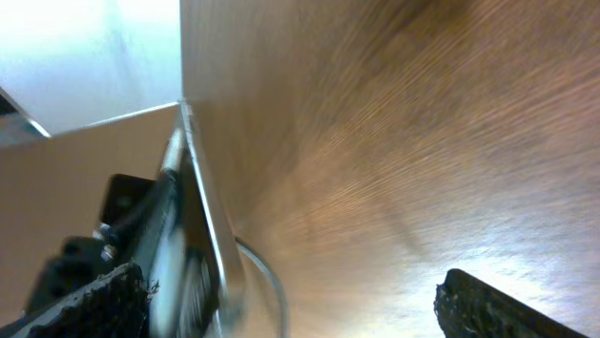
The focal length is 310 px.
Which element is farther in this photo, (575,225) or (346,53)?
(346,53)

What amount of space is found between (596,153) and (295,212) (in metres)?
0.34

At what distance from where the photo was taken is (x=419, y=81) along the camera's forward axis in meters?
0.19

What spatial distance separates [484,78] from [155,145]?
897 millimetres

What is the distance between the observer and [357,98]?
0.24m

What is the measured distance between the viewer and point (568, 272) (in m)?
0.15

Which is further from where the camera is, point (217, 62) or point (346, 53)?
point (217, 62)

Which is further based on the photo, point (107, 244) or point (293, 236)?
point (293, 236)

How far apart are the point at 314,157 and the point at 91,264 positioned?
22.1cm

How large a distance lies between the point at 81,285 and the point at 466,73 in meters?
0.24

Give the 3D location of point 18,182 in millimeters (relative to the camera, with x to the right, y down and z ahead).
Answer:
(-711, 35, 766)

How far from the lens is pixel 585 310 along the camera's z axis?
0.489ft

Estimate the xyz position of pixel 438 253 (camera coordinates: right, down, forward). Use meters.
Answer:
(0.098, 0.060, 0.220)

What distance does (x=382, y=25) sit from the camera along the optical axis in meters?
0.20

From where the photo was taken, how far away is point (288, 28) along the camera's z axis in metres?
0.30

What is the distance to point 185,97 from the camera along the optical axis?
2.918 feet

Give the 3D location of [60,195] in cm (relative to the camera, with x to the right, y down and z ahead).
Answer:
(-61.9, 6.8, 78.5)

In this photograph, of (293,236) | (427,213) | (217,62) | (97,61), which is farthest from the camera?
(97,61)

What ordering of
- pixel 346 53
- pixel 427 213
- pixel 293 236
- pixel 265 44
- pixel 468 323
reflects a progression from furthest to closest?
1. pixel 293 236
2. pixel 265 44
3. pixel 346 53
4. pixel 427 213
5. pixel 468 323

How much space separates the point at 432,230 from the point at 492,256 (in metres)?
0.04

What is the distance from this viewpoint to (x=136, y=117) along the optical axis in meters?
0.90

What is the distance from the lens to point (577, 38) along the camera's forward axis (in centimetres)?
12.0

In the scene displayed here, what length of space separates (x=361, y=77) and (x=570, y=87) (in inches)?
5.09
